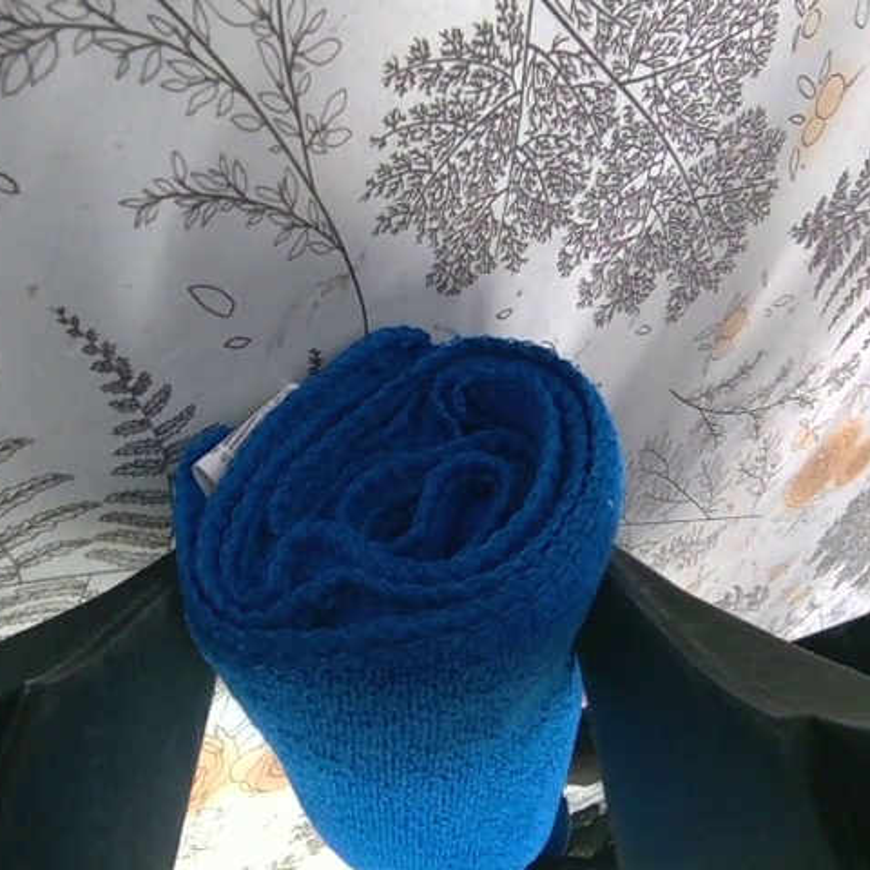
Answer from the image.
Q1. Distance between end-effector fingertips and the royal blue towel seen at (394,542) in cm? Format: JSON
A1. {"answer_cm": 3.6}

